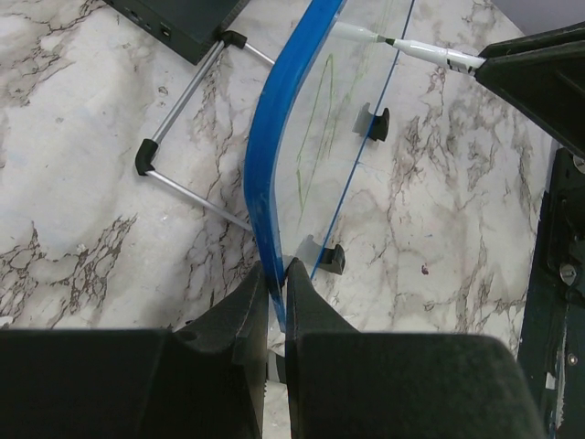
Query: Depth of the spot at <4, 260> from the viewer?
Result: Somewhere near 0.206 m.
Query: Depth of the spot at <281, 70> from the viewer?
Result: Somewhere near 0.068 m.
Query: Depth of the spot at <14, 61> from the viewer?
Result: Somewhere near 0.235 m.
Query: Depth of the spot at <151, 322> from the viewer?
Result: Somewhere near 0.230 m.
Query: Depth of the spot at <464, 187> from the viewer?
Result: Somewhere near 0.392 m.
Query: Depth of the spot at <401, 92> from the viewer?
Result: Somewhere near 0.387 m.
